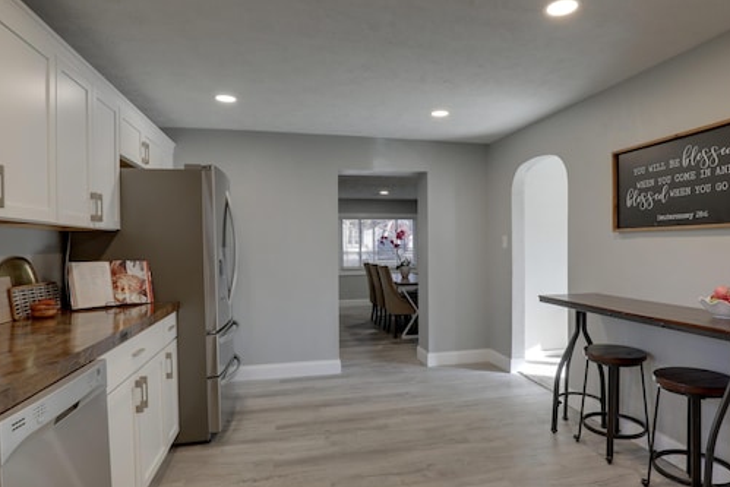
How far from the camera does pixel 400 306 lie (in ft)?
19.5

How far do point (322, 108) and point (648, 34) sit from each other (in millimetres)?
2188

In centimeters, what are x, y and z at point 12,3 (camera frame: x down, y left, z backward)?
(-88, 129, -176)

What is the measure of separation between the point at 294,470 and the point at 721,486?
2116 millimetres

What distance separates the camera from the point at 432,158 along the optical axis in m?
4.61

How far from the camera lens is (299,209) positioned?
4331mm

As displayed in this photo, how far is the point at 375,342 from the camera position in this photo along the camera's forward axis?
5.74 meters

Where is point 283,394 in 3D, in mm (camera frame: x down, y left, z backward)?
(1275, 684, -3827)

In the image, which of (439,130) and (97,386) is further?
(439,130)

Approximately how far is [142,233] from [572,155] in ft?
9.97

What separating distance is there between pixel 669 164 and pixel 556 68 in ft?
2.81

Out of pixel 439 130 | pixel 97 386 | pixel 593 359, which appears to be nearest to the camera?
pixel 97 386

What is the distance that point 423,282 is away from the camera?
480 centimetres

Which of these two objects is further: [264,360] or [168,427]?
[264,360]

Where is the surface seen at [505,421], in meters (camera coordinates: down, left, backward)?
(1.27, -1.00, -3.10)

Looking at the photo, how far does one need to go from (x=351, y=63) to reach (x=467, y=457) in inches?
94.8

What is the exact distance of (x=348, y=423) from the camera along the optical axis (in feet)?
10.4

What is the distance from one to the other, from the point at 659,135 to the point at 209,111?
3145 mm

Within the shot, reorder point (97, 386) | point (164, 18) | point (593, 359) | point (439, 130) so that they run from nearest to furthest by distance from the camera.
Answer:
point (97, 386)
point (164, 18)
point (593, 359)
point (439, 130)

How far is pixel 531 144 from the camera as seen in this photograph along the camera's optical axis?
3872 mm

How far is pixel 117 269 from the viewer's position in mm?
2741

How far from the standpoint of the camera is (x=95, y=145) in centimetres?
250

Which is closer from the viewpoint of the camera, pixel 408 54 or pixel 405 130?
pixel 408 54
